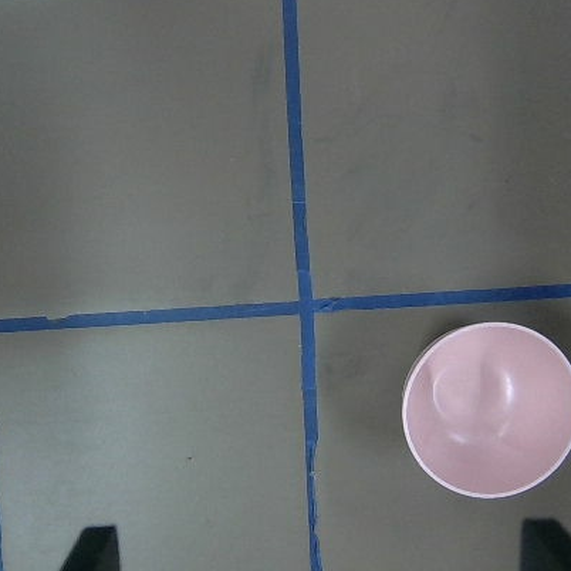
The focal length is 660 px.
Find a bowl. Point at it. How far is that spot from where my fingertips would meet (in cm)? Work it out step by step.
Where the fingertips would meet: at (316, 538), depth ≈ 16.0 cm
Bowl: at (493, 389), depth ≈ 48.5 cm
Forward = object depth - fingertip depth = 48.5 - 16.0 = 32.5 cm
Right of the fingertips ≈ 15.5 cm
Down from the fingertips ≈ 0.8 cm
Distance = √(forward² + right² + down²) = √(32.5² + 15.5² + 0.8²) = 36.0 cm
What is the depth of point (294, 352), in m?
0.483
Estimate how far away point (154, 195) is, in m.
0.470
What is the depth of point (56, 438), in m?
0.488
